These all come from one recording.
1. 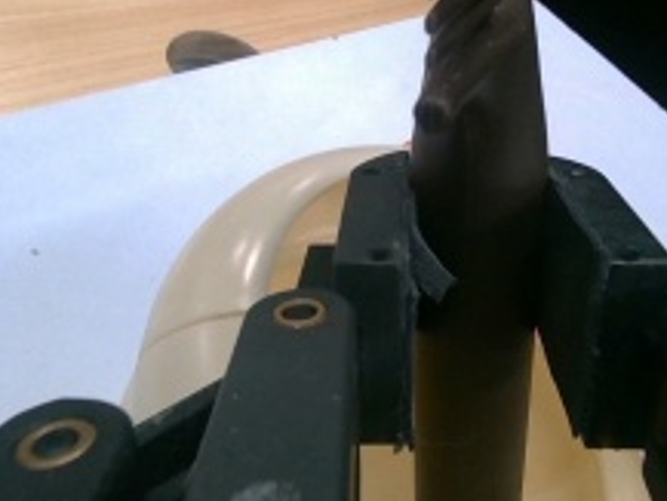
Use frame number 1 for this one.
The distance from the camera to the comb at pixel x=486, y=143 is 8.9 centimeters.
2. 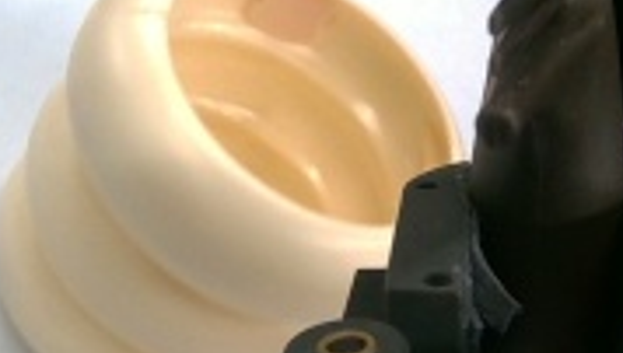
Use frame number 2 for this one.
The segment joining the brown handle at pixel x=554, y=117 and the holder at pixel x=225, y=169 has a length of 8.6 centimeters.
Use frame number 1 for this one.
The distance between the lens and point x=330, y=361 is 6.7 centimeters.
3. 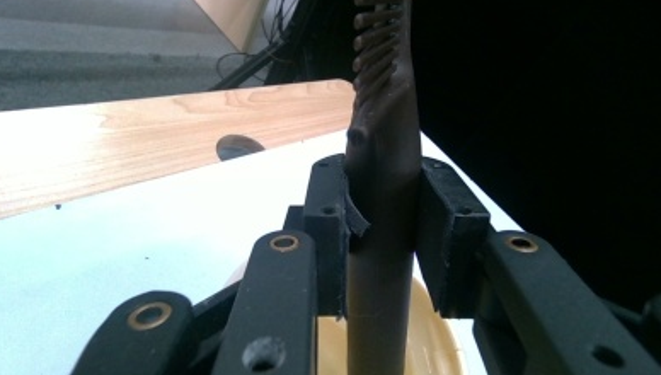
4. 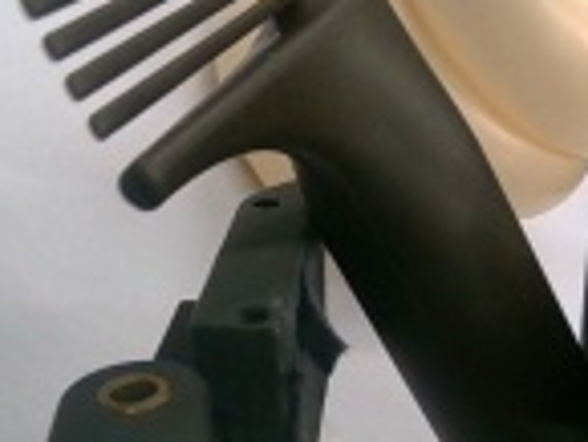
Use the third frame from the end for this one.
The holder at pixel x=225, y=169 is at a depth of 16.0 centimeters.
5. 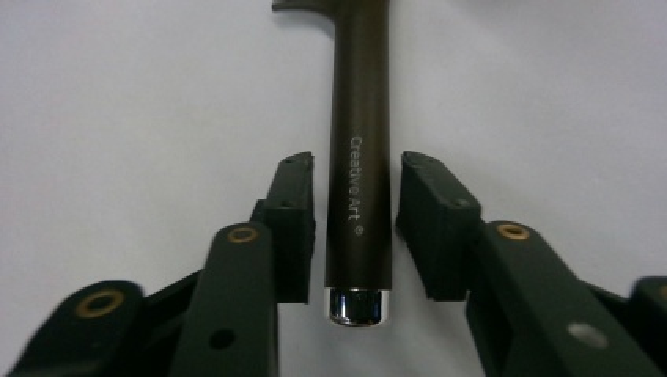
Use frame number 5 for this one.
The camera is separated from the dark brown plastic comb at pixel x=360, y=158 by 9.1 centimeters.
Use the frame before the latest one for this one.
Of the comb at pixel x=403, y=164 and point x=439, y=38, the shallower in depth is the comb at pixel x=403, y=164.
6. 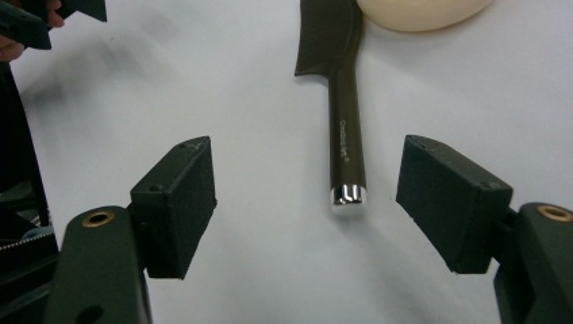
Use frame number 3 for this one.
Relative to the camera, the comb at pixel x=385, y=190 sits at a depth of 9.4 centimeters.
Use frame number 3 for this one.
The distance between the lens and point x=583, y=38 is 87.4 centimeters.
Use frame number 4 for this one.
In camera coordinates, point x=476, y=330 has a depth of 8.9 centimeters.
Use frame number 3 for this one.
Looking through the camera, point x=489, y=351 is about 7.3 centimeters away.
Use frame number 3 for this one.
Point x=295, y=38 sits 137.1 centimeters from the camera.
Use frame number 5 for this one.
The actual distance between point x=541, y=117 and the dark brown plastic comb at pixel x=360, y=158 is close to 6.5 centimeters.
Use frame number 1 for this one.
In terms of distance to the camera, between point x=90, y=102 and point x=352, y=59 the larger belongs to point x=352, y=59.
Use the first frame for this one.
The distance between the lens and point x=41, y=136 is 22.5 centimeters.
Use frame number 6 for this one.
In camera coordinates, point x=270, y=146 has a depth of 20.2 centimeters.
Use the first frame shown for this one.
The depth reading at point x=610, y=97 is 38.8 centimeters.
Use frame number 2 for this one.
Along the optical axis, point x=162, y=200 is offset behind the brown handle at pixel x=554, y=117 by 7.7 centimeters.
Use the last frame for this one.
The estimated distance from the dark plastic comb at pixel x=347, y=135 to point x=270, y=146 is 5.9 centimeters.
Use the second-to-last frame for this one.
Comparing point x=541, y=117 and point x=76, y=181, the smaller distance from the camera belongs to point x=541, y=117.
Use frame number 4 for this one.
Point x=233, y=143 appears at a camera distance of 8.2 centimeters.
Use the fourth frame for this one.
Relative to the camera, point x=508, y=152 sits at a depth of 20.4 centimeters.
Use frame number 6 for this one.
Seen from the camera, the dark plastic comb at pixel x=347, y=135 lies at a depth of 16.3 centimeters.
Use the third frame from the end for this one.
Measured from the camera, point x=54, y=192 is 19.5 centimeters away.
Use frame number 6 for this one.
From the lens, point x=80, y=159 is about 26.5 centimeters away.
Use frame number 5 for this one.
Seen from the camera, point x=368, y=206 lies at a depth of 8.7 centimeters.
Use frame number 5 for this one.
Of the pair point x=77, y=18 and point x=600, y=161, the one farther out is point x=77, y=18.
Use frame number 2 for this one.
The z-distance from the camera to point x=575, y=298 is 9.1 centimeters.
